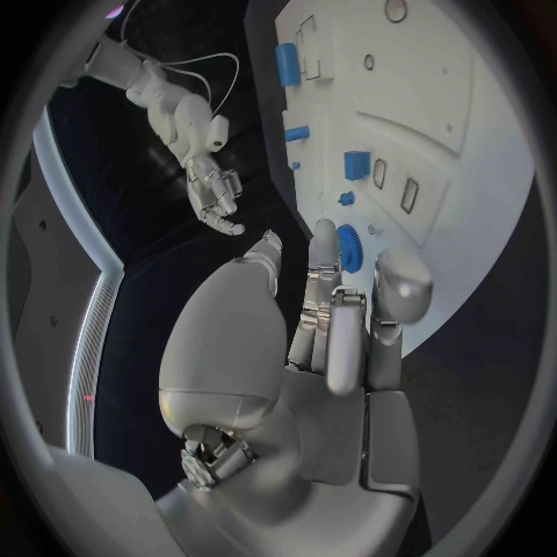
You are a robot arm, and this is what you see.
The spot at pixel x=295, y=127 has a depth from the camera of 0.242m.
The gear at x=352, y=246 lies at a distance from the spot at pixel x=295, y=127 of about 0.205m.
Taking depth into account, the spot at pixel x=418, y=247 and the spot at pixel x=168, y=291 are 1.133m apart.
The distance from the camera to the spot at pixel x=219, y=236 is 1.059m.
